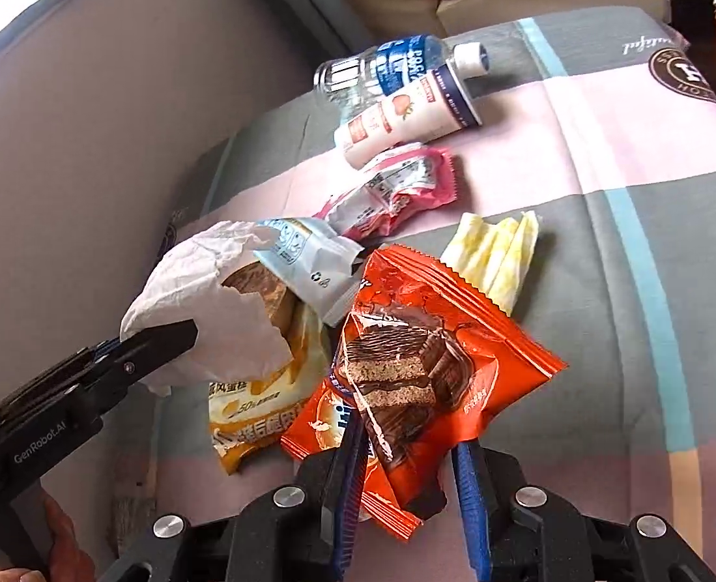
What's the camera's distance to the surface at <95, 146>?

44.7 centimetres

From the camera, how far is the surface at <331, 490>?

7.8 centimetres

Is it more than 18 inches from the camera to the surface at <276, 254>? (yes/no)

no

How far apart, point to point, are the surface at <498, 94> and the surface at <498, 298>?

20.1 centimetres

